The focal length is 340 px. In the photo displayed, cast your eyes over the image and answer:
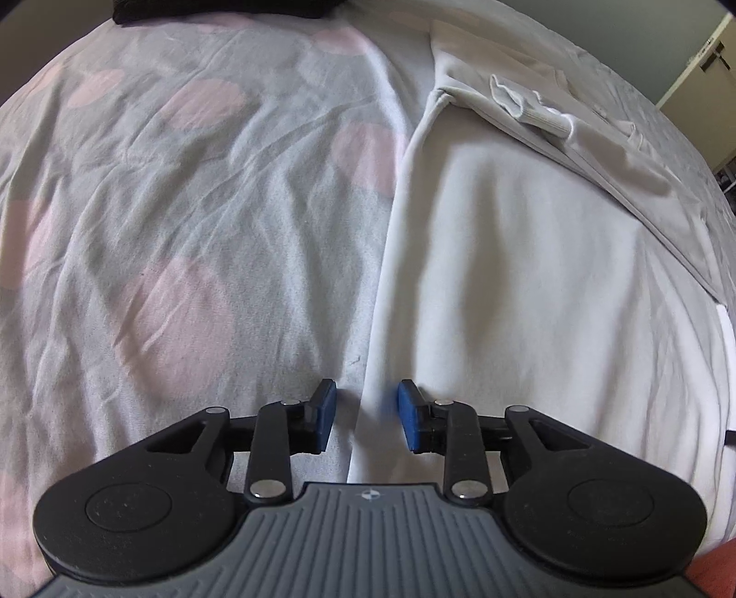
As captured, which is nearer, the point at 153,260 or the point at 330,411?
the point at 330,411

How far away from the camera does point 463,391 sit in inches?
6.80

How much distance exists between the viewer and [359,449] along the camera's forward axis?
15.0 centimetres

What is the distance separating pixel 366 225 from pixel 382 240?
0.01 m

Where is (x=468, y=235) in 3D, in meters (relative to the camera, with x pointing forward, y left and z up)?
(0.209, -0.063, 0.046)

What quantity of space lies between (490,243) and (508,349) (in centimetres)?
7.2

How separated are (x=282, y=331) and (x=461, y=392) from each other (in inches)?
3.82

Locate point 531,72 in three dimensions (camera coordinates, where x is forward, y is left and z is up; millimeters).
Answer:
(343, -220, 315)

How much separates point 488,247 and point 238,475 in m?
0.19

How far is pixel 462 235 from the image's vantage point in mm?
208

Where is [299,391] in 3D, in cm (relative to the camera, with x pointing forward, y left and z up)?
(15.6, 3.3, -4.0)

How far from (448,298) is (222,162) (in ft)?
0.55

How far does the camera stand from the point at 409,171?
218 mm

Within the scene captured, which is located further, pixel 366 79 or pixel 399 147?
pixel 366 79

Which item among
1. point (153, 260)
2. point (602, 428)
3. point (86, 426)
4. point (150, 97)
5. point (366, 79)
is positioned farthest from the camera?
point (366, 79)

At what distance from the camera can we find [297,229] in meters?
0.19

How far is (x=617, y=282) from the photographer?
9.26 inches

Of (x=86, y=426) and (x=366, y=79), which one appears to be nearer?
(x=86, y=426)

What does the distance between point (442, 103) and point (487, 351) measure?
0.20 m

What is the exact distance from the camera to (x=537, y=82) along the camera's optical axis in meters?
0.34

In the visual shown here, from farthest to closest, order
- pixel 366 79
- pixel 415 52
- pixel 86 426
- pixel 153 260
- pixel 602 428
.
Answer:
pixel 415 52 → pixel 366 79 → pixel 602 428 → pixel 153 260 → pixel 86 426

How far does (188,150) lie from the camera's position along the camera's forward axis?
0.19 meters

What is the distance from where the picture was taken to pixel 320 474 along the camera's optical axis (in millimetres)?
143
